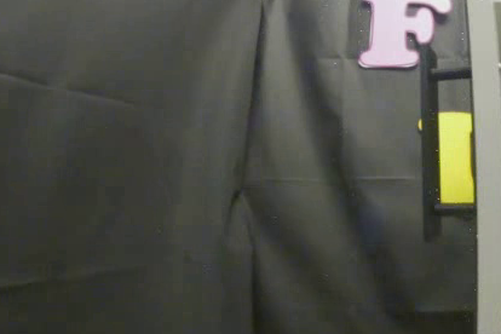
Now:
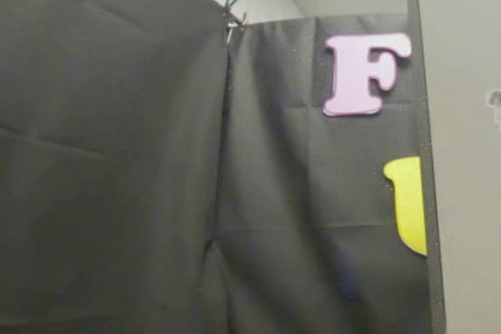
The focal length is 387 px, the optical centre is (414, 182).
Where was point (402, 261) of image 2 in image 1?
[430, 216]
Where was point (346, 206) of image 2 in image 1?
[378, 158]
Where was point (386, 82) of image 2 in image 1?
[423, 37]
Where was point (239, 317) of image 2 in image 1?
[262, 272]
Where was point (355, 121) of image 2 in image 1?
[390, 74]
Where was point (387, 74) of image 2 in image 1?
[425, 29]
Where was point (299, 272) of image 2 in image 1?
[329, 227]
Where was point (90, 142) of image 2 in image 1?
[116, 90]
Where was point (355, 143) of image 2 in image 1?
[389, 95]
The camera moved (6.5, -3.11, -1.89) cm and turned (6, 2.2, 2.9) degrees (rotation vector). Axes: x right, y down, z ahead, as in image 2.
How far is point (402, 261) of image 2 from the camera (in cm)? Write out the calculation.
Same point in image 1: (430, 216)
Lens distortion: too large to triangulate
Depth ≈ 113.4 cm
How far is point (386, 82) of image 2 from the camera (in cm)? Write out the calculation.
Same point in image 1: (423, 37)
Lens distortion: too large to triangulate
Depth ≈ 129.6 cm
